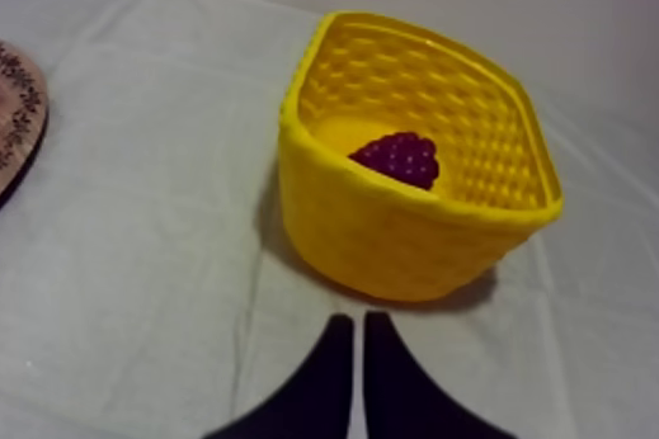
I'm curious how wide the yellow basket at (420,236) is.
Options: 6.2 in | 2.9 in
6.2 in
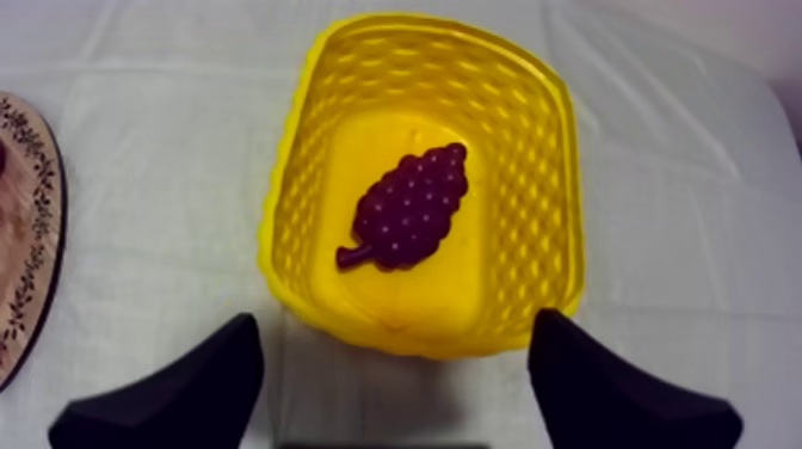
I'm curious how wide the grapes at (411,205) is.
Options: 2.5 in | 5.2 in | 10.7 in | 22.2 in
2.5 in
